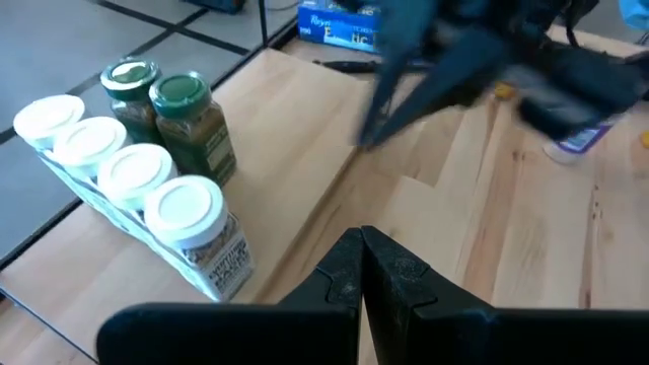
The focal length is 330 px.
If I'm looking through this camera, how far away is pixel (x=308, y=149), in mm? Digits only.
363

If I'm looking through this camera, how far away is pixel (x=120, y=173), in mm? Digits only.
201

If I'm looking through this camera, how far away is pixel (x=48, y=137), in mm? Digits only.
223

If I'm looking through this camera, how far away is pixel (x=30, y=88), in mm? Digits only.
1696

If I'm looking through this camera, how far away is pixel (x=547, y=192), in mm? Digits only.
395

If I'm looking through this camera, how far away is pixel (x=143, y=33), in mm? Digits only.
2048

